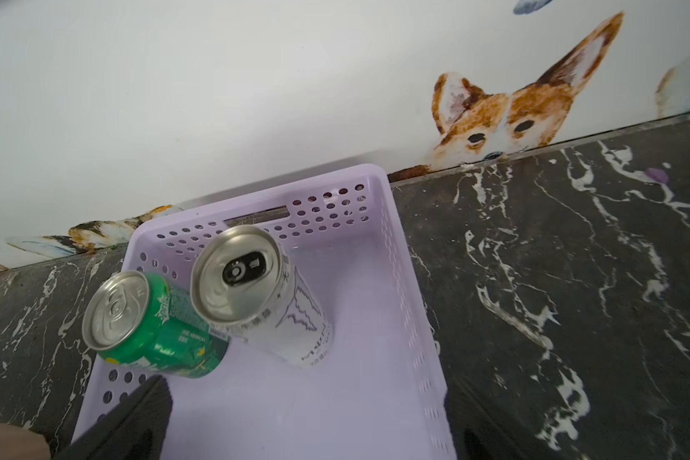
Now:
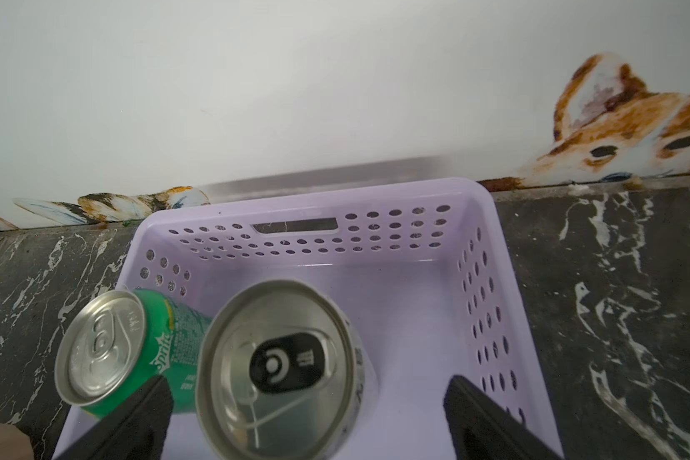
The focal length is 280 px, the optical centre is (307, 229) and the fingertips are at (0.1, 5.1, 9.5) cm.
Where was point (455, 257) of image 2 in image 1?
[380, 226]
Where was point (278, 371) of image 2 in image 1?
[239, 273]
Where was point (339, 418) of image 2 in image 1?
[275, 289]
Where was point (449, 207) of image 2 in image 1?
[363, 186]
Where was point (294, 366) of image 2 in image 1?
[248, 269]
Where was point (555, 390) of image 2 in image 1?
[455, 306]
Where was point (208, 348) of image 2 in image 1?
[195, 275]
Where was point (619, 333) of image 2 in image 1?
[494, 260]
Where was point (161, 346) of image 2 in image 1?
[162, 304]
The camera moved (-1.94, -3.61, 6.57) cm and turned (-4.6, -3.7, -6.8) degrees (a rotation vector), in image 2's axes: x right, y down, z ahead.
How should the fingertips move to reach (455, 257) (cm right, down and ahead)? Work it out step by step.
Match in image 1: (380, 226)
Lens distortion: small
With the camera's turn undone = (380, 226) rotated by (4.6, 3.7, 6.8) degrees = (401, 213)
Parallax in x = 401 − 455 = -54 px
Pixels from centre = 401 − 307 = 94 px
Depth = (focal length × move right − pixels from centre × move ahead) / parallax = (280 × (-1.94) − 94 × 6.57) / (-54) = (-543.2 − 617.58) / (-54) = -1160.78 / (-54) = 21.5 cm
Right of the camera ≈ 11.4 cm
Down from the camera ≈ 2.0 cm
From the fingertips = (right, down, depth) − fingertips = (11.4, 2.0, 21.5) − (0.1, 5.1, 9.5) = (11.3, -3.1, 12.0) cm
Between the fingers? no
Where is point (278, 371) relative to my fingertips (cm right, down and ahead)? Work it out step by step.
Match in image 1: (239, 273)
Lens distortion: small
With the camera's turn undone = (239, 273) rotated by (4.6, 3.7, 6.8) degrees = (255, 243)
Parallax in y = 243 − 371 = -128 px
Pixels from centre = 243 − 229 = 14 px
Depth = (focal length × move down − pixels from centre × move ahead) / parallax = (280 × (-3.61) − 14 × 6.57) / (-128) = (-1010.8 − 91.98) / (-128) = -1102.78 / (-128) = 8.6 cm
Right of the camera ≈ -0.9 cm
Down from the camera ≈ 4.1 cm
From the fingertips = (right, down, depth) − fingertips = (-0.9, 4.1, 8.6) − (0.1, 5.1, 9.5) = (-1.0, -1.0, -0.9) cm
Between the fingers? maybe
